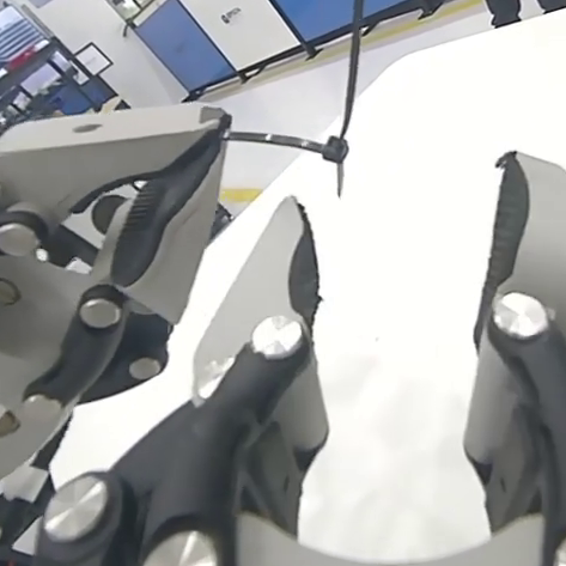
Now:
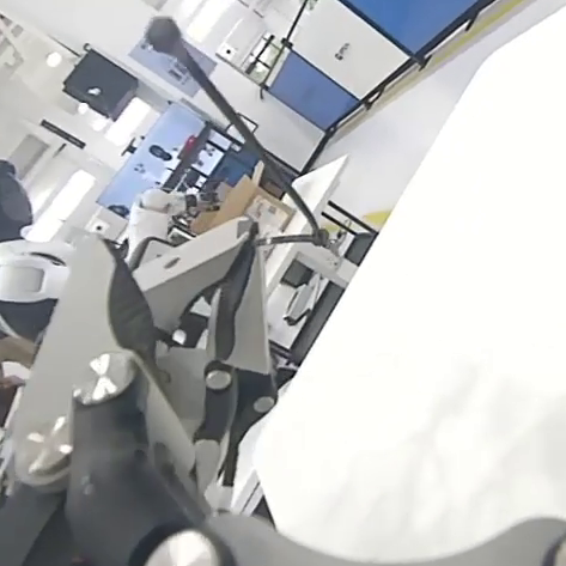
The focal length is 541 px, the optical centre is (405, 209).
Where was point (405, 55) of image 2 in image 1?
[295, 40]
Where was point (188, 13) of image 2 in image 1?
out of view
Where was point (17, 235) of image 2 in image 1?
out of view
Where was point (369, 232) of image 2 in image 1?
[215, 209]
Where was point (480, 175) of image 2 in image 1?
[390, 166]
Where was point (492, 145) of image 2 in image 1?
[407, 140]
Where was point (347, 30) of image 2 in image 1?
out of view
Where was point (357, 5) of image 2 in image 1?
out of view
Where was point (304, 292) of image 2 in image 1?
hidden
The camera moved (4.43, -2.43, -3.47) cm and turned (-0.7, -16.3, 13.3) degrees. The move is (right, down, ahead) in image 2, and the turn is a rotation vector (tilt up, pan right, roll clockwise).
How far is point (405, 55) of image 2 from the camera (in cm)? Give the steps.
Same point in image 1: (295, 40)
Lens distortion: small
Corrected for the turn = (295, 40) rotated by (0.7, 16.3, -13.3) degrees = (413, 49)
Shift in x = 413 - 405 = 8 px, too small to triangulate
Estimated depth ≈ 430.1 cm
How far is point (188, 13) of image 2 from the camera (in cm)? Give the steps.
Same point in image 1: out of view, so can't triangulate
Estimated depth ≈ 544.8 cm
